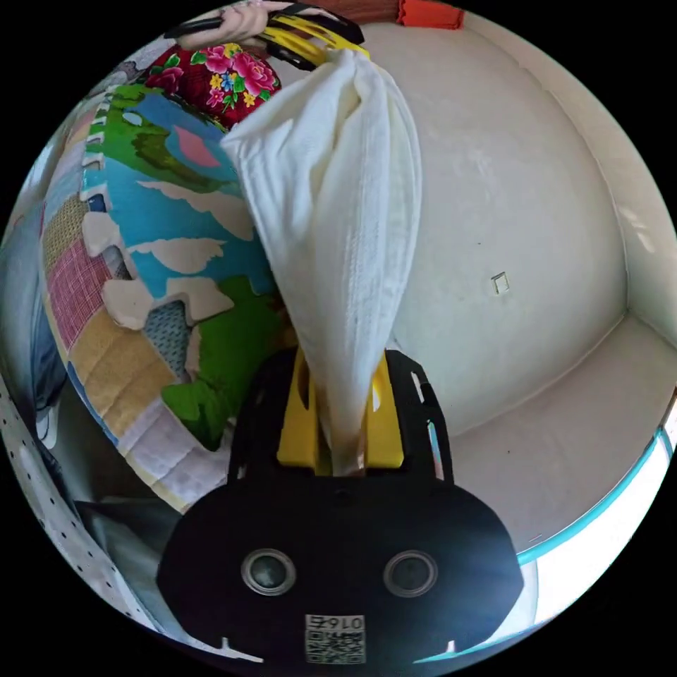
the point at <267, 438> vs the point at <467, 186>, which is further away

point at <467, 186>

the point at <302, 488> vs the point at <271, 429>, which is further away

point at <271, 429>

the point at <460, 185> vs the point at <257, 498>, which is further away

point at <460, 185>

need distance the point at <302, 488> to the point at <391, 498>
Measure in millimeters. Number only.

25

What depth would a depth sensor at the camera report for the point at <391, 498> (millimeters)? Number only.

44

